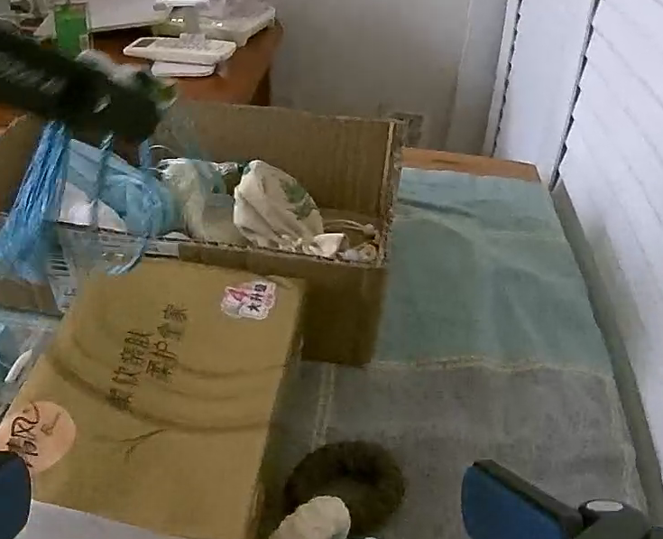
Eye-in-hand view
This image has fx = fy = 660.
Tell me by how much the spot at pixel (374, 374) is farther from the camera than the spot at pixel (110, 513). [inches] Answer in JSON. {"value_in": 5.2}
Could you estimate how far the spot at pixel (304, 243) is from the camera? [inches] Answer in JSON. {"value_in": 13.1}
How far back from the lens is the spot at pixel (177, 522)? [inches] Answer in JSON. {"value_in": 7.3}
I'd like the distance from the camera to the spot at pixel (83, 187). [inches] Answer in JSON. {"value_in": 14.1}
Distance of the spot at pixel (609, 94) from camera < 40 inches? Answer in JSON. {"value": true}
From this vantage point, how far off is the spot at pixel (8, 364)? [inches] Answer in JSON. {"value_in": 10.3}
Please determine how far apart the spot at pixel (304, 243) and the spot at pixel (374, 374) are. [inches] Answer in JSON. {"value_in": 2.9}
